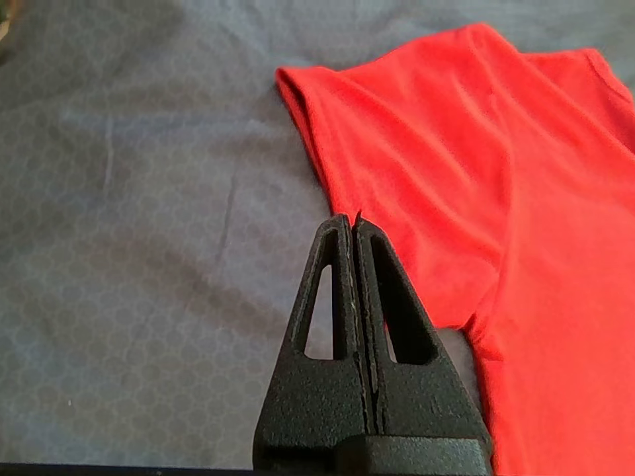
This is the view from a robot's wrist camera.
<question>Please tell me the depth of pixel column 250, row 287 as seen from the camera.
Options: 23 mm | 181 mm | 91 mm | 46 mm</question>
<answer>181 mm</answer>
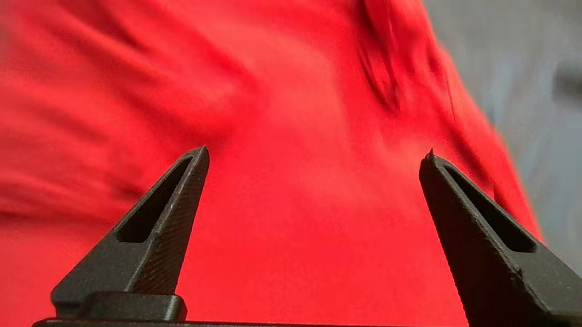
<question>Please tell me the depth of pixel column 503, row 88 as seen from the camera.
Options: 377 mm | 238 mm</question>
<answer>377 mm</answer>
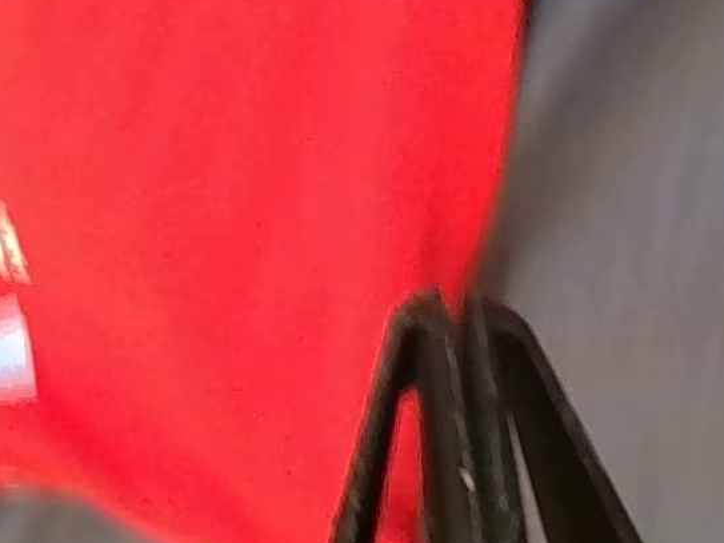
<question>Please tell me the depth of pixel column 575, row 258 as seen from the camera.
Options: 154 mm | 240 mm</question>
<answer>154 mm</answer>
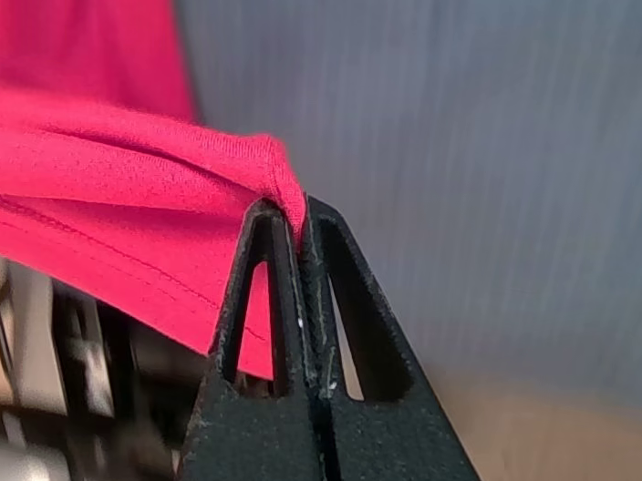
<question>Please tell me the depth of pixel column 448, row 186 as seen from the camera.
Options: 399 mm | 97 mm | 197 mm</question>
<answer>197 mm</answer>
